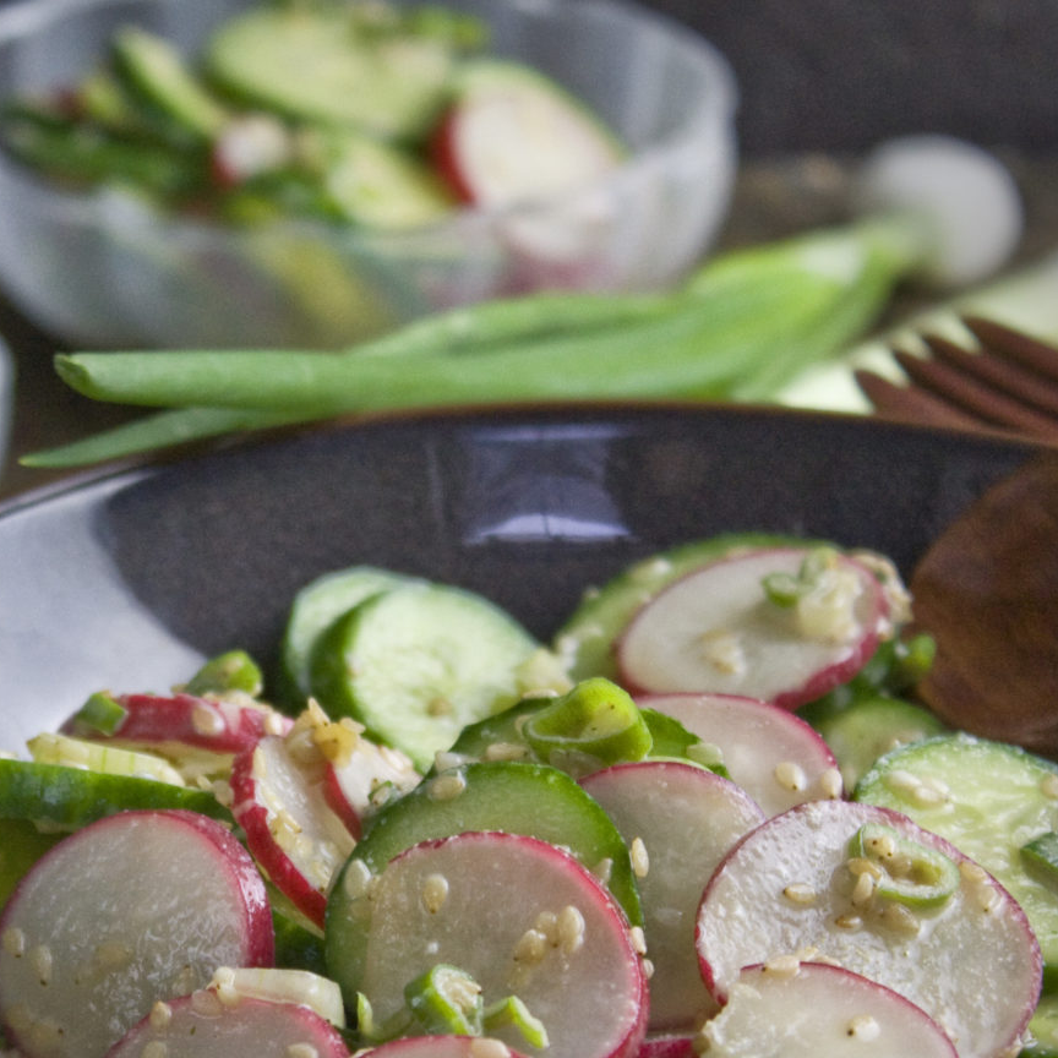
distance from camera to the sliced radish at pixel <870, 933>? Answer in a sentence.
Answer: The depth of the sliced radish at pixel <870, 933> is 37 centimeters.
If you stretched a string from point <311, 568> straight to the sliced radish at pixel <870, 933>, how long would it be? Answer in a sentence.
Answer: The distance from point <311, 568> to the sliced radish at pixel <870, 933> is 11 centimeters.
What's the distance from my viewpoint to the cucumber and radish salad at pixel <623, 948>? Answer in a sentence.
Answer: The image puts the cucumber and radish salad at pixel <623, 948> at a depth of 36 centimeters.
